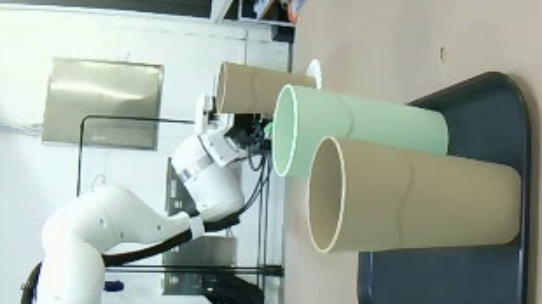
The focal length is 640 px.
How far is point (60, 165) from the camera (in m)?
3.93
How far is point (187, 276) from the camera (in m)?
4.17
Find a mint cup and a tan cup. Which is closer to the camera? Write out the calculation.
Mint cup: at (308, 114), depth ≈ 54.5 cm
Tan cup: at (375, 196), depth ≈ 43.1 cm
Depths: 43.1 < 54.5
Closer: tan cup
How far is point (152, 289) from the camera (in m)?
4.10
